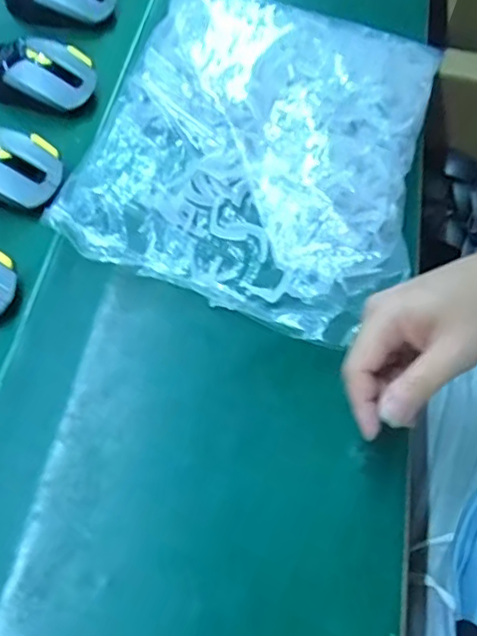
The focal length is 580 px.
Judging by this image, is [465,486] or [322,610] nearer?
[322,610]

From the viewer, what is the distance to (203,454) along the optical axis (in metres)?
0.41

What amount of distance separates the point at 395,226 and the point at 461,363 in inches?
7.02

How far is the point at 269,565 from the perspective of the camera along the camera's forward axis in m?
0.38

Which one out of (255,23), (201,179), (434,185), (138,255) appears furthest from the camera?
(434,185)

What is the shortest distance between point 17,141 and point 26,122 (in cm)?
8.9

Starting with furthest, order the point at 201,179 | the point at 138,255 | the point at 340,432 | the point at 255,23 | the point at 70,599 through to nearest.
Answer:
the point at 255,23 → the point at 201,179 → the point at 138,255 → the point at 340,432 → the point at 70,599

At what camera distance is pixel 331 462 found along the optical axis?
0.41 m

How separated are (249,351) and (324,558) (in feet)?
0.51

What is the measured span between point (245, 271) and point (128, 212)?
0.11 m

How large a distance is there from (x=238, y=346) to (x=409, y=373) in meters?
0.14

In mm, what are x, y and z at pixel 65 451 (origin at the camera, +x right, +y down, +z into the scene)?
(-119, 92, 403)

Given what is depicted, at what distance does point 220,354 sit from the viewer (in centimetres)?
44.5

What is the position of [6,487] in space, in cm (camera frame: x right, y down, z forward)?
(-15.5, 11.4, 39.2)

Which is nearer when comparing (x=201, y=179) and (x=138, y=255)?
(x=138, y=255)

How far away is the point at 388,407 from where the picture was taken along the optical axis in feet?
1.13

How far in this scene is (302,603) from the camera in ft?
1.21

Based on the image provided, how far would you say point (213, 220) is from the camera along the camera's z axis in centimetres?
50.2

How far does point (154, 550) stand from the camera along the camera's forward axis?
37.9cm

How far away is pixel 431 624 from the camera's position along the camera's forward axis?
45.0cm

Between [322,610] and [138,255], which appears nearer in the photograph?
[322,610]

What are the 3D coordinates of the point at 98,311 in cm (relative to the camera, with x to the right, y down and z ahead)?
(-11.0, -0.5, 46.0)

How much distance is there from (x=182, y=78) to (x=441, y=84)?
435mm
